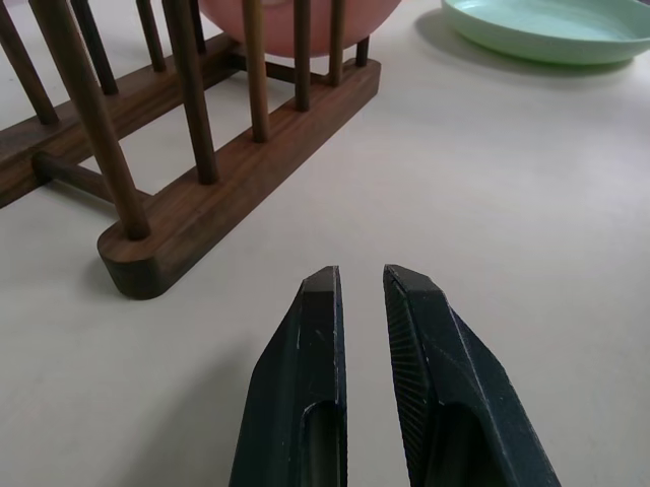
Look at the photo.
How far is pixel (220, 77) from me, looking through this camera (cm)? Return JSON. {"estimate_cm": 28.2}
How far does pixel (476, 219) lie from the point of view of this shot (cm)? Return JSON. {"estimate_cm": 19.0}
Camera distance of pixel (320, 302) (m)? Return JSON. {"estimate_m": 0.078}
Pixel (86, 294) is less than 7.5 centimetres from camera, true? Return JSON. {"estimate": false}
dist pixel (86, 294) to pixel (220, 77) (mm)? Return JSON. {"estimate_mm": 190}
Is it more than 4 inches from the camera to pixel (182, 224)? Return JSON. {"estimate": true}
